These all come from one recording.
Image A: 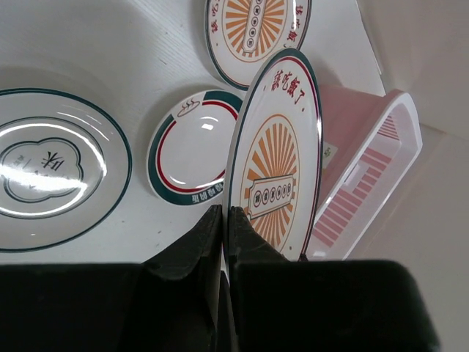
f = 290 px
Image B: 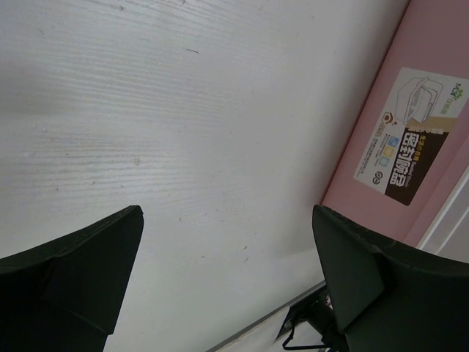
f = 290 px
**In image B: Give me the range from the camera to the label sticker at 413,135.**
approx. 0.336m

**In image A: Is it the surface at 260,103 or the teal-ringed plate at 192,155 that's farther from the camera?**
the teal-ringed plate at 192,155

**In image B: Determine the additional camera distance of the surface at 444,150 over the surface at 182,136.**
approx. 0.085m

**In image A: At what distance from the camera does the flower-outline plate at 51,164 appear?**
approx. 0.292m

